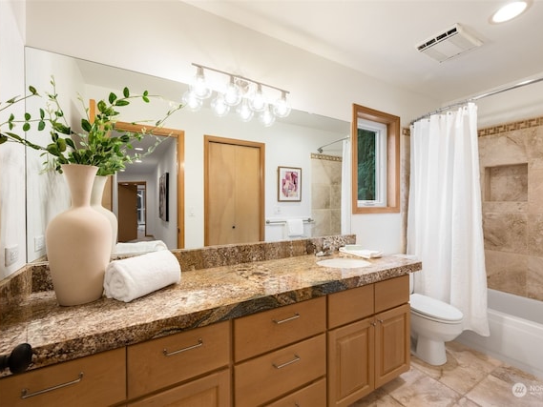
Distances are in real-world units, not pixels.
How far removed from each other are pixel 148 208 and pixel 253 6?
1352mm

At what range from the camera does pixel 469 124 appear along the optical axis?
2052 mm

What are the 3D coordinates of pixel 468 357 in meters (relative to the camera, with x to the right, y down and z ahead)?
(1.60, 1.26, 1.98)

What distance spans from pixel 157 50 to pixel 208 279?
1.30m

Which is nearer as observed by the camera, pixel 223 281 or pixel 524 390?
pixel 223 281

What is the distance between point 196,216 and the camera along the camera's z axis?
5.03ft

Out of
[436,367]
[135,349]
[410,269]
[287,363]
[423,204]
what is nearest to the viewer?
[135,349]

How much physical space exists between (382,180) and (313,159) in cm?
99

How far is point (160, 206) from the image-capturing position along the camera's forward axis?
1460 millimetres

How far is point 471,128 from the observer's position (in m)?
2.03

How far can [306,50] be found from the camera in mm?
1911

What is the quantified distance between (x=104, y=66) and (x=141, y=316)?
1.24 metres

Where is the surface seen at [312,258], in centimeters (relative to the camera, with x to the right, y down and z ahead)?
(29, 39, 175)

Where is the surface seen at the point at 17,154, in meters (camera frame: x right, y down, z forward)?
(-1.02, -0.20, 1.03)

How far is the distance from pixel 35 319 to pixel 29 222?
46cm

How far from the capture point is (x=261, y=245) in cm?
170

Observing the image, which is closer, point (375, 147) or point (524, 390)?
point (524, 390)

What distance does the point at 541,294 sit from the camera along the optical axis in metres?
2.17

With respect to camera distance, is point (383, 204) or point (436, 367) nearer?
point (436, 367)

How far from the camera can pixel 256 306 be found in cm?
101

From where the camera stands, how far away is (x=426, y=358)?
6.28 feet

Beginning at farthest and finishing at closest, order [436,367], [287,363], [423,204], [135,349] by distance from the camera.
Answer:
1. [423,204]
2. [436,367]
3. [287,363]
4. [135,349]

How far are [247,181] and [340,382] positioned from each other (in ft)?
4.20
